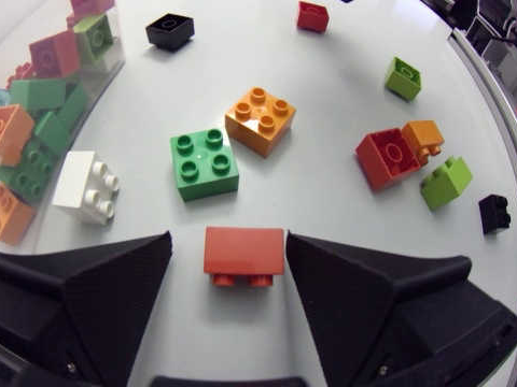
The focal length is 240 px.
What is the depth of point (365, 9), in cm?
26.8
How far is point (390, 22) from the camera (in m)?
0.26
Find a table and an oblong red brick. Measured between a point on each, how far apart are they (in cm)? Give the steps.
Table: at (325, 65), depth: about 19.0 cm
Oblong red brick: at (243, 255), depth: about 9.2 cm
Offset across the image: about 15.3 cm
Depth offset = 19.0 - 9.2 = 9.8 cm
Distance = sqrt(offset across the image^2 + depth offset^2) = sqrt(15.3^2 + 9.8^2) = 18.2 cm
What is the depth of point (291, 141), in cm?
15.2
